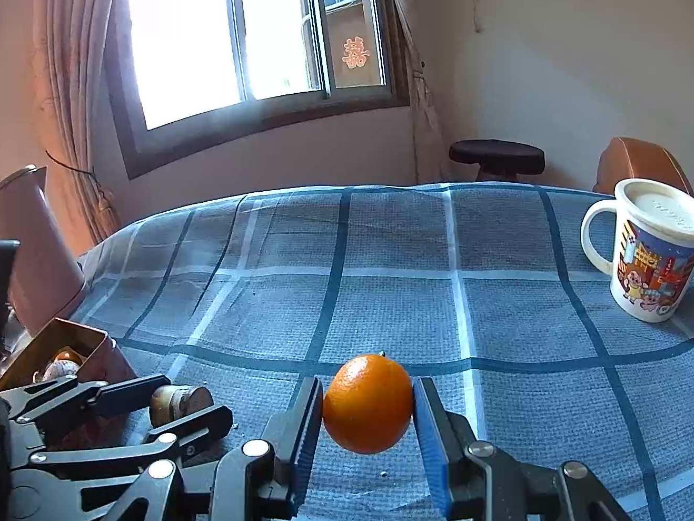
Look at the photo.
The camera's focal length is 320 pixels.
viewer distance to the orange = 0.11 meters
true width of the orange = 0.03 meters
